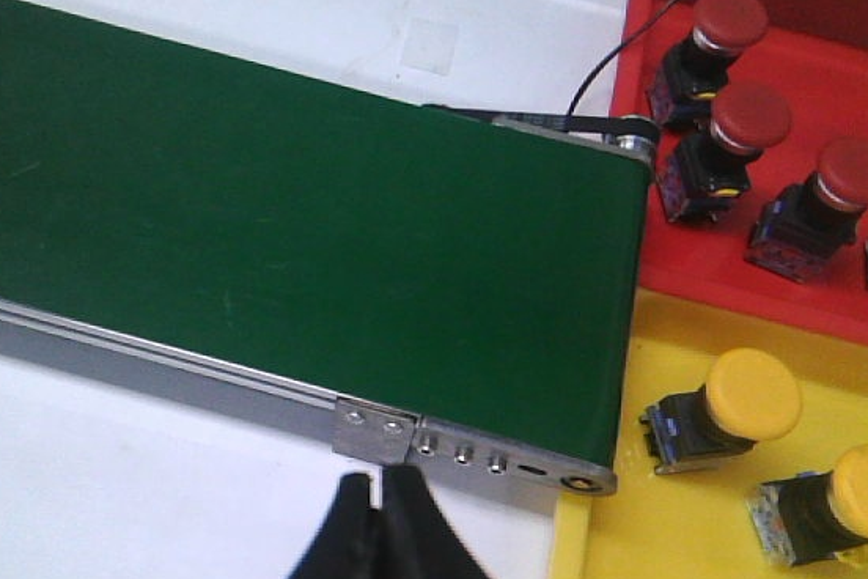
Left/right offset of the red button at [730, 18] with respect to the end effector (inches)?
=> right: 6.9 inches
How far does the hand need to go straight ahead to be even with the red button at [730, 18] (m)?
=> approx. 0.327 metres
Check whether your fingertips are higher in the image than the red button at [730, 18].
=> no
